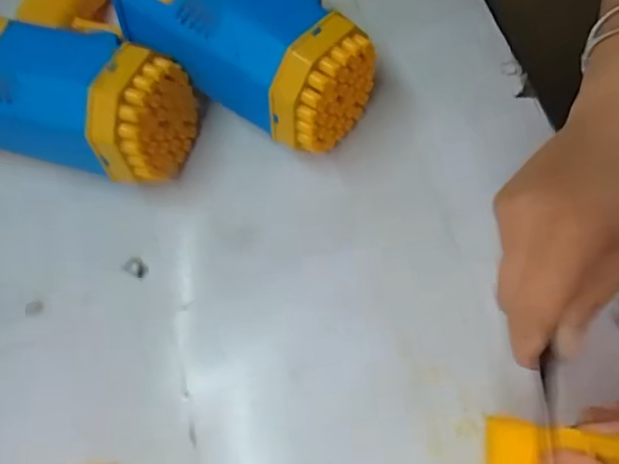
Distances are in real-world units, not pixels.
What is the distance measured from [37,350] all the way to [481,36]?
356 millimetres

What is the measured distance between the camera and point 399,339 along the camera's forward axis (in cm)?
30.3

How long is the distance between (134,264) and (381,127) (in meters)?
0.180

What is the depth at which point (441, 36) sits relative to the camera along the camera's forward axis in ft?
1.221

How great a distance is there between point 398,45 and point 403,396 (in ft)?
0.777

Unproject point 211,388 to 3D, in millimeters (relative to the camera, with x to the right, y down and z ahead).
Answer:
(-56, 91, 307)

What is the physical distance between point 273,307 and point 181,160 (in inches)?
4.55

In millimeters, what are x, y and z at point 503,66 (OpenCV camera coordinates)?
(130, -110, 349)

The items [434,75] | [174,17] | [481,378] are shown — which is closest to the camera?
[481,378]

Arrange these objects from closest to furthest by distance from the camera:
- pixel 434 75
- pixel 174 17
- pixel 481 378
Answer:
pixel 481 378
pixel 174 17
pixel 434 75

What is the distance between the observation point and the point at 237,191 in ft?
1.126

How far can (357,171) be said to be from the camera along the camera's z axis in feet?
1.116

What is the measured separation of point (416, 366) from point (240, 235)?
134mm

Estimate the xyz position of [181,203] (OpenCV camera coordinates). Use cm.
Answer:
(-8.1, -1.8, 34.4)

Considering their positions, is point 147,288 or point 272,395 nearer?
point 272,395

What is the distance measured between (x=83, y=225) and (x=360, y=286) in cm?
17.7

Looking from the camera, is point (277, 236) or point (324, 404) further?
point (277, 236)

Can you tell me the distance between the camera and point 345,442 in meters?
0.288

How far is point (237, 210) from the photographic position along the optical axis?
34.0cm

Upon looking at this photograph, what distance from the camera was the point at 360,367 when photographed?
299 millimetres

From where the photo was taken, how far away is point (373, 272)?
32.0 cm

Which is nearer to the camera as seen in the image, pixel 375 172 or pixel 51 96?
pixel 51 96

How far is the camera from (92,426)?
1.021ft
